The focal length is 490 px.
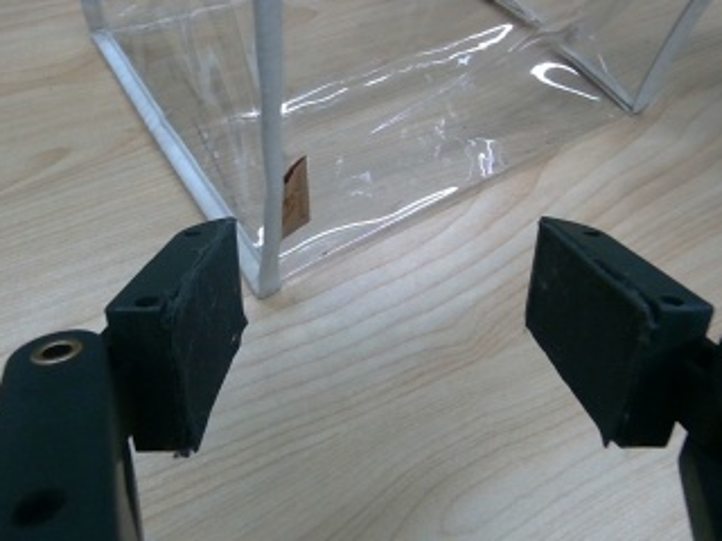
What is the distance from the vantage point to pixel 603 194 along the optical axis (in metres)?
0.255

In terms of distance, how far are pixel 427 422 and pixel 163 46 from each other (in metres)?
0.253

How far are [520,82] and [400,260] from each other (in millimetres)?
156

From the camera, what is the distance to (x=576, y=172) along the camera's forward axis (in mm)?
261

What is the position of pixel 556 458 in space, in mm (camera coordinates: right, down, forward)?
(74, 71, 184)

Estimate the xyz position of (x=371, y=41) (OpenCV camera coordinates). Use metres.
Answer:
(0.006, -0.143, 0.305)

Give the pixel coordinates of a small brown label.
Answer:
(294, 194)

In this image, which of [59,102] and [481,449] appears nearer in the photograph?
[481,449]

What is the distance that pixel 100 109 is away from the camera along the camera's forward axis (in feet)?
0.831

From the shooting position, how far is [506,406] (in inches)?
7.57

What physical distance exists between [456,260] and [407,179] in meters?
0.052

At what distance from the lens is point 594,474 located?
7.18 inches

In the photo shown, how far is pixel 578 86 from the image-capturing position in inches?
11.87

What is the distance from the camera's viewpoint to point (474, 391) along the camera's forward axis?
0.637 feet

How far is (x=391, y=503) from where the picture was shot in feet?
0.563

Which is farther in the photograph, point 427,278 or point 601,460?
point 427,278

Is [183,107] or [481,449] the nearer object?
[481,449]

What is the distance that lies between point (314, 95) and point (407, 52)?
0.072 m
